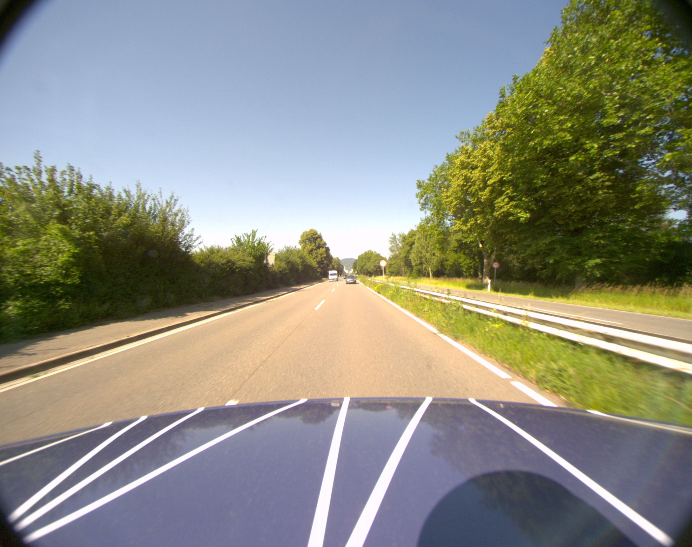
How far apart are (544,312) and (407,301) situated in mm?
6169

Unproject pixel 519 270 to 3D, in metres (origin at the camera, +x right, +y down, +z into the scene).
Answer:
(24.73, -0.88, 35.01)

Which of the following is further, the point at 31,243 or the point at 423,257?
the point at 423,257

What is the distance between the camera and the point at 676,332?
742 centimetres

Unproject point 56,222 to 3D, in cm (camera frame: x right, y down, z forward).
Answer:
(-895, -165, 749)

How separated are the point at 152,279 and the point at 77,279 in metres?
3.38

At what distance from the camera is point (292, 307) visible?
1289 cm

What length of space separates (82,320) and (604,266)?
25.3 m

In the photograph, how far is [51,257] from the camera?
6.88m

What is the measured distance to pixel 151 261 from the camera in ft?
34.6

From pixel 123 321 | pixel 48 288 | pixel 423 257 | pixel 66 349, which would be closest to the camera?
pixel 66 349

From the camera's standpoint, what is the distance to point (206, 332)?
7.62 m

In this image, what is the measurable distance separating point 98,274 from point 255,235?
1398 cm

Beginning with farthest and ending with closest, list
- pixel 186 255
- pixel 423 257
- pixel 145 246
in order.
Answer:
1. pixel 423 257
2. pixel 186 255
3. pixel 145 246

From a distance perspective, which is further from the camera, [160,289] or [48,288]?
[160,289]

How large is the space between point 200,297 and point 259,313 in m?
4.76

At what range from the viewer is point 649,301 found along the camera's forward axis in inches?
474

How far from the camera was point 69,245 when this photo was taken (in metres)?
7.10

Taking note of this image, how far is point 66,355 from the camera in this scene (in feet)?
17.2

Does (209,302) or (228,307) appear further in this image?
(209,302)

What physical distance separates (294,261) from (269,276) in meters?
11.3

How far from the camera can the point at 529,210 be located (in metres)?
14.2

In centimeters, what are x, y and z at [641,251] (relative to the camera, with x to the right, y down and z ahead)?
(1761, -147, 1455)
